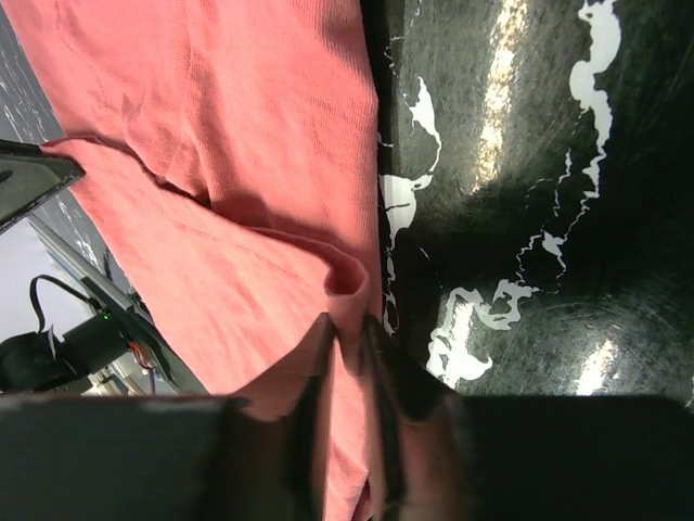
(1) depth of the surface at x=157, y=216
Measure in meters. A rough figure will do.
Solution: 0.22
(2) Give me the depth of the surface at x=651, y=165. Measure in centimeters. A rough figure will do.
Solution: 8
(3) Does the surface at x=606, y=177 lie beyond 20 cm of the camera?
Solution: no
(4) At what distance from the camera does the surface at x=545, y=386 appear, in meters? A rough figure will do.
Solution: 0.13
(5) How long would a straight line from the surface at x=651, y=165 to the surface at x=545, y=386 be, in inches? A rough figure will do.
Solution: 3
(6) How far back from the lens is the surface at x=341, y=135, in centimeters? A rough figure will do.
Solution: 12
